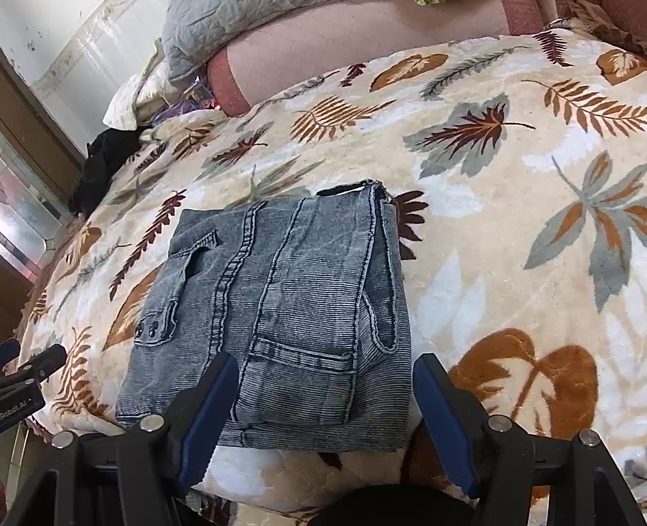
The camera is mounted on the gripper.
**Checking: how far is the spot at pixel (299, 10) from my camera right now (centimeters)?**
Roughly 57 centimeters.

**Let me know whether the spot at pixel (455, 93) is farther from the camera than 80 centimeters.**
No.

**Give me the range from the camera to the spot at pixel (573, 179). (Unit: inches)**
Roughly 9 inches.

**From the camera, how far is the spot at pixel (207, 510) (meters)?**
Roughly 0.23 meters.

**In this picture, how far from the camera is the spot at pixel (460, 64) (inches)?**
Roughly 17 inches.

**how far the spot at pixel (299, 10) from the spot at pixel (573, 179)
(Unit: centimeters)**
Roughly 65 centimeters.

